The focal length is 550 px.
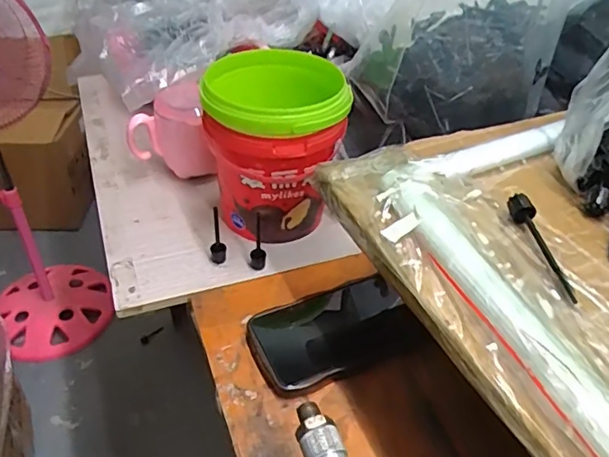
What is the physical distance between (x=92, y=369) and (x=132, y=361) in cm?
9.2

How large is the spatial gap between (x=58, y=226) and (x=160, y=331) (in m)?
0.57

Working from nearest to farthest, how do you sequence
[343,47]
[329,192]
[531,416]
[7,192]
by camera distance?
[531,416] < [329,192] < [343,47] < [7,192]

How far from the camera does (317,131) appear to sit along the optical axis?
1.524 ft

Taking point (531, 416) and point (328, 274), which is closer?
point (531, 416)

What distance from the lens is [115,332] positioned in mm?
1303

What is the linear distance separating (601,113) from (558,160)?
0.06 meters

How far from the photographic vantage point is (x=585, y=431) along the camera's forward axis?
24.3 cm

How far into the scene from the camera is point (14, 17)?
0.91 meters

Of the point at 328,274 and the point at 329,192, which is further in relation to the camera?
the point at 328,274

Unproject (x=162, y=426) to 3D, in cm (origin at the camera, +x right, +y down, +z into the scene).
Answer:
(-29.9, 41.4, 115.3)

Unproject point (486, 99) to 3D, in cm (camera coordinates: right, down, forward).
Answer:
(16.9, -12.0, 50.9)

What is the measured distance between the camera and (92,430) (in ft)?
3.80

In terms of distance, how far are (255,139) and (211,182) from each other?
0.556 feet

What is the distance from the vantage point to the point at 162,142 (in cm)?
59.8

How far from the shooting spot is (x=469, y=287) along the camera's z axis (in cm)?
31.0

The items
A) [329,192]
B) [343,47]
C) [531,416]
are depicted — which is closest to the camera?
[531,416]

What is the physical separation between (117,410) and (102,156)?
72.9 centimetres

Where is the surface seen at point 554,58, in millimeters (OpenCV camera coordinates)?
(250, -170, 549)

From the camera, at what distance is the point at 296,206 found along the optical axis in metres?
0.52

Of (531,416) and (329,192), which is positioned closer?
(531,416)

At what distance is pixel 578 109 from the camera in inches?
15.16

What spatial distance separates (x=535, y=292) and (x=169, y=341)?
1097 millimetres
